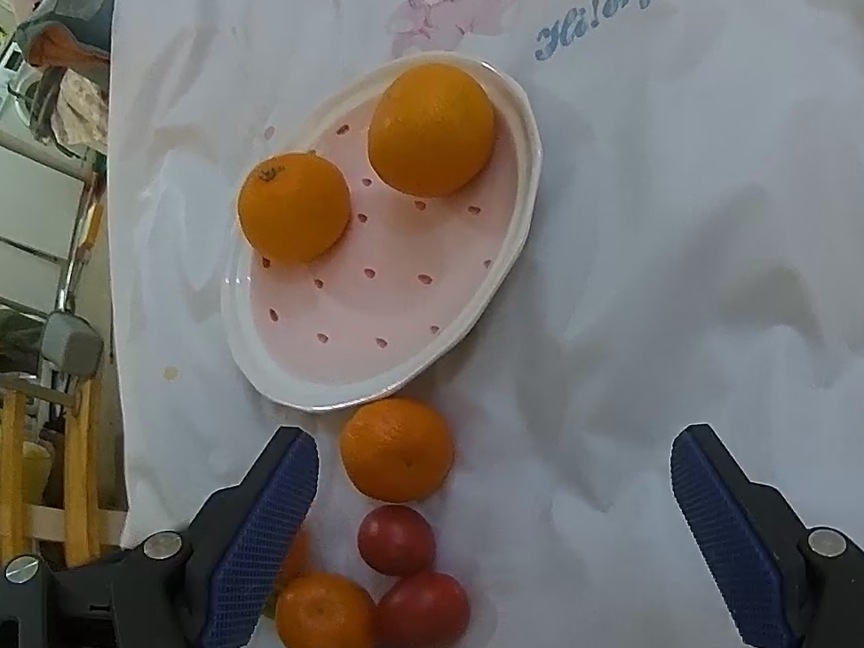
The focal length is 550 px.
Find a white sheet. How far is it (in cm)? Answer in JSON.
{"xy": [789, 229], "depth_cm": 16.7}
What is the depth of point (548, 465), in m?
0.19
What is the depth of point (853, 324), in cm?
15.1
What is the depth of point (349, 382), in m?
0.23
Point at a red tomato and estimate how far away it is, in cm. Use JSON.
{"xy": [394, 538], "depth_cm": 19.5}
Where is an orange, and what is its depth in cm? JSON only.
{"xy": [434, 121], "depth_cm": 22.4}
